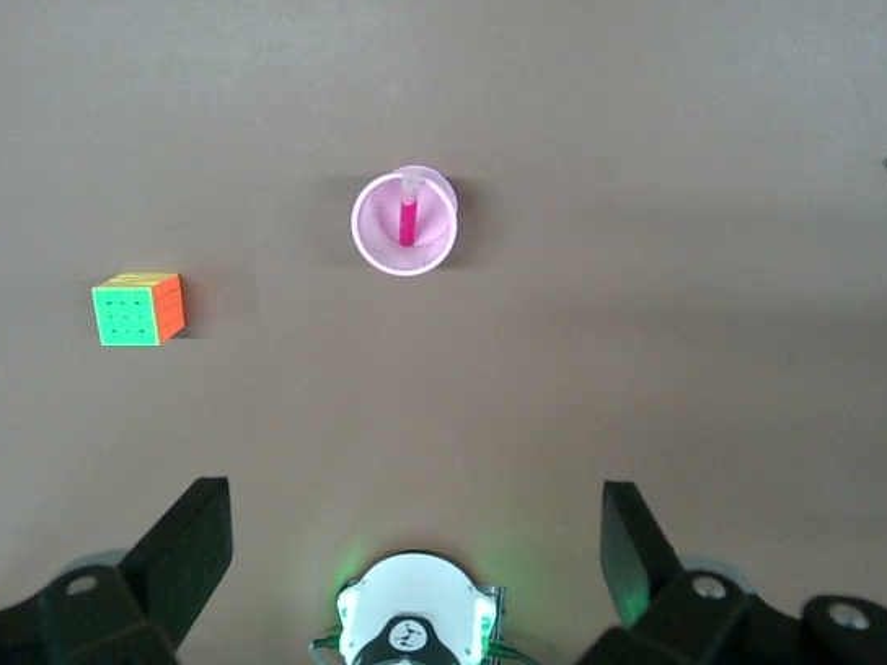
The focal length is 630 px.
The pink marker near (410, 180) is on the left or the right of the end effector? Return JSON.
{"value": "left"}

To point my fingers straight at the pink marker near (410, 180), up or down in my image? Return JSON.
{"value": "up"}

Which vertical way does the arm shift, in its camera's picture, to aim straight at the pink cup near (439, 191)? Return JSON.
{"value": "up"}

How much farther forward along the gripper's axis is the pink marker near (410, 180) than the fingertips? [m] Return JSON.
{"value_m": 0.395}

